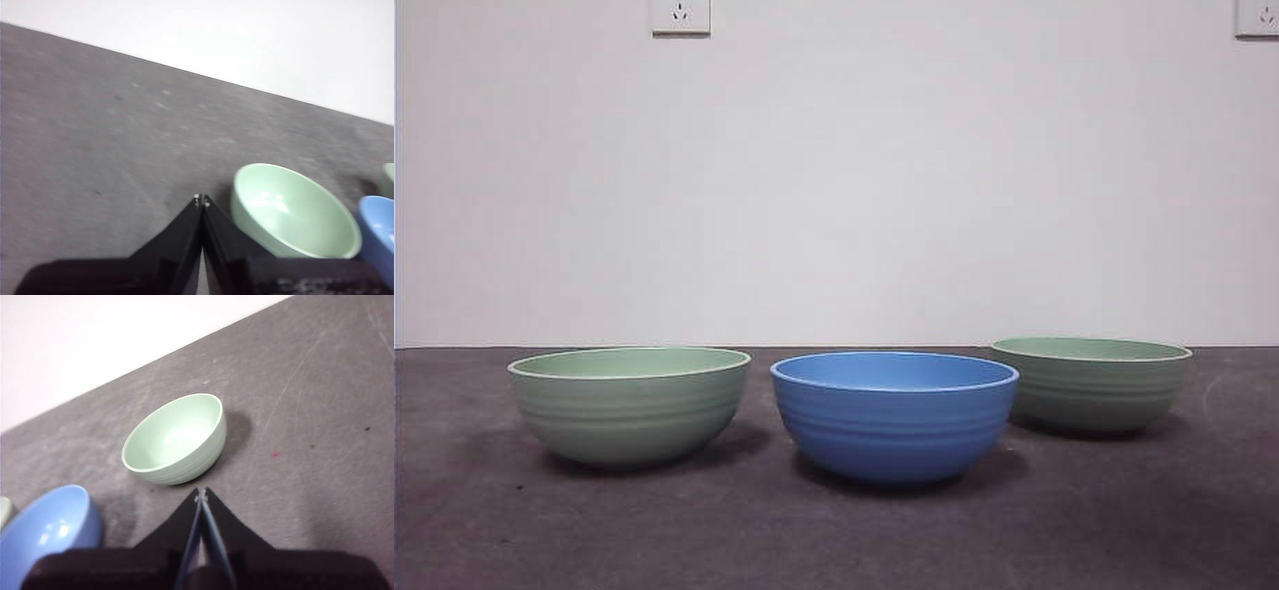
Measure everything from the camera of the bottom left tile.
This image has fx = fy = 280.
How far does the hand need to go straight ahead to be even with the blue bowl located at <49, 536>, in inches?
6.7

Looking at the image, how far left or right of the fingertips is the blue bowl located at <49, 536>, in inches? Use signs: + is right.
-7.6

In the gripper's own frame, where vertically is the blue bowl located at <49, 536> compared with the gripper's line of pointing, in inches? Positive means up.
-6.6

